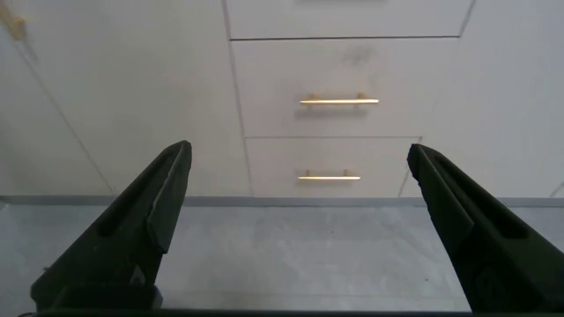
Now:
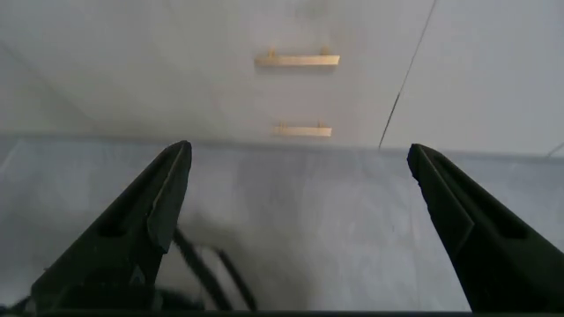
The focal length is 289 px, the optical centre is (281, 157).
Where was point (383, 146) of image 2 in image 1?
[403, 196]
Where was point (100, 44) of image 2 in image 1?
[156, 88]
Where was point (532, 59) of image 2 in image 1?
[528, 103]
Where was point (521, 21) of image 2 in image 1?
[518, 70]
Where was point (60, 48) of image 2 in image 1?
[113, 92]
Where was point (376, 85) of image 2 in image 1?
[402, 130]
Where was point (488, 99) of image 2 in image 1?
[495, 142]
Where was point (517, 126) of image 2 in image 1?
[520, 169]
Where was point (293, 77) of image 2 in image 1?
[330, 121]
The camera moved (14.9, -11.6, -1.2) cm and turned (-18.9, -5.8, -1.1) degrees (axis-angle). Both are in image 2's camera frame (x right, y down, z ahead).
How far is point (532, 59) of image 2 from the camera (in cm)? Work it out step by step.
In image 1: (528, 103)
Lens distortion: small
With the camera's turn undone = (528, 103) rotated by (18.9, 5.8, 1.1) degrees = (626, -13)
Shift in x = 626 - 532 = 94 px
Pixels from centre = 626 - 281 = 345 px
Depth = (focal length * move right - pixels from centre * move ahead) / shift = (289 * 14.9 - 345 * (-1.2)) / 94 = (4306.1 - (-414)) / 94 = 4720.1 / 94 = 50.2 cm
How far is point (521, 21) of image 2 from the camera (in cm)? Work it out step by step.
In image 1: (518, 70)
Lens distortion: small
With the camera's turn undone = (518, 70) rotated by (18.9, 5.8, 1.1) degrees = (628, -62)
Shift in x = 628 - 521 = 107 px
Pixels from centre = 628 - 281 = 347 px
Depth = (focal length * move right - pixels from centre * move ahead) / shift = (289 * 14.9 - 347 * (-1.2)) / 107 = (4306.1 - (-416.4)) / 107 = 4722.5 / 107 = 44.1 cm
